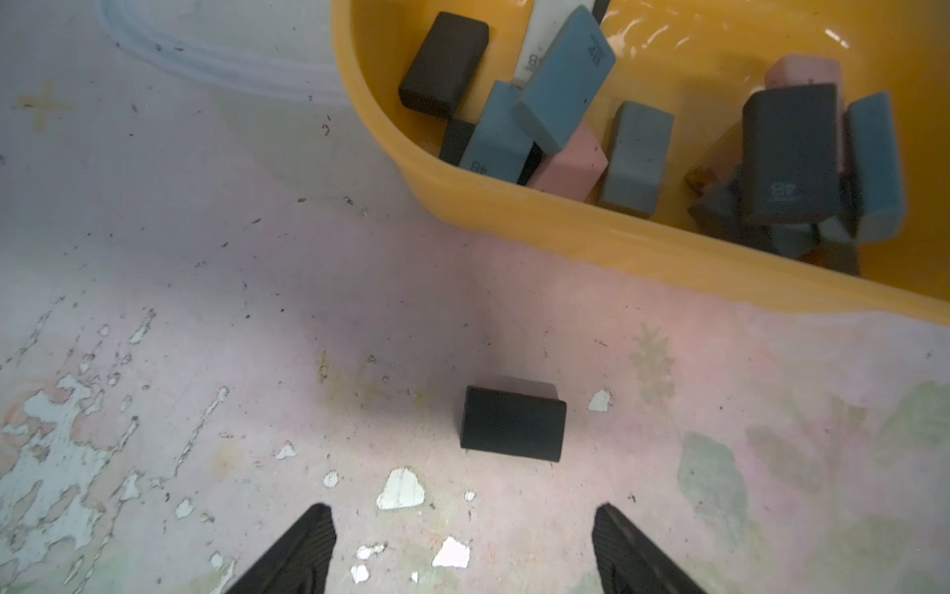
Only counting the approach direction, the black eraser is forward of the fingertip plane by 0.045 m.
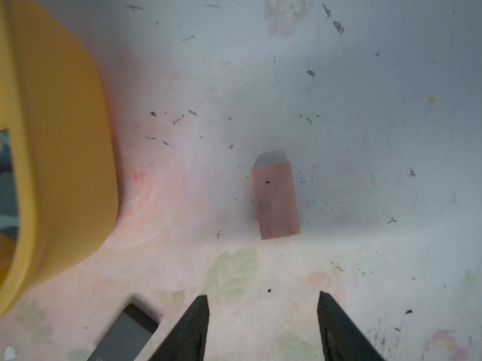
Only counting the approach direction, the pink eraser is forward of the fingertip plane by 0.049 m.
